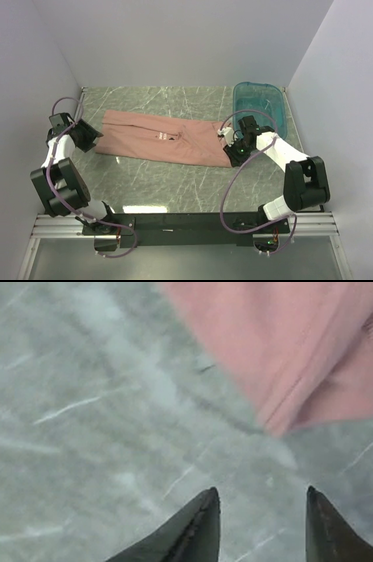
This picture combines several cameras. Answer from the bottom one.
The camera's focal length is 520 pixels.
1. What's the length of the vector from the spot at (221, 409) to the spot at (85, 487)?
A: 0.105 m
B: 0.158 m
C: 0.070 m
C
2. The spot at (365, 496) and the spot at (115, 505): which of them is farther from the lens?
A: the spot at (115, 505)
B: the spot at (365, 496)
A
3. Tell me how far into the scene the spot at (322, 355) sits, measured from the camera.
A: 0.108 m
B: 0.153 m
B
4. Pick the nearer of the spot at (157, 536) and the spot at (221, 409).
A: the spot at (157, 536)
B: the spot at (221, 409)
A
